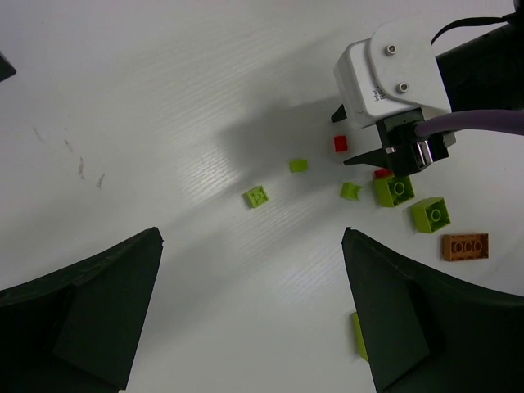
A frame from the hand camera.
Operator: If something were placed exactly halfway between the orange-brown brick at column 459, row 247 and the small square yellow-green lego brick at column 257, row 196, would it appear to the left of the orange-brown brick at column 459, row 247?
Robot: yes
Operator: To drag the orange-brown brick at column 459, row 247 away from the centre of the photo, which way should it be pulled, left or right?
Robot: right
Operator: Reading this image like a line of Arabic text, which would you reach first, the small square yellow-green lego brick at column 257, row 196 or the green brick at column 430, row 213?
Robot: the green brick
